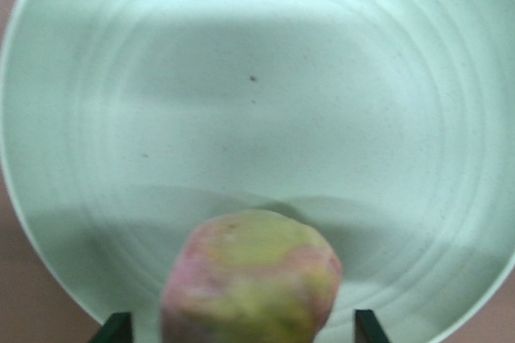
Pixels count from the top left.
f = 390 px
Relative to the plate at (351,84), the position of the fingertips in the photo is lower.
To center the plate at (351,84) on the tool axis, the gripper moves 4.5 centimetres right and 9.8 centimetres up.
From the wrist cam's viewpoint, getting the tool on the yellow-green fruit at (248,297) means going up.
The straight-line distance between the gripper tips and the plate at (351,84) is 10.9 centimetres.
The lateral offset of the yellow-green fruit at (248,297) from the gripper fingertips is 0.4 centimetres right.
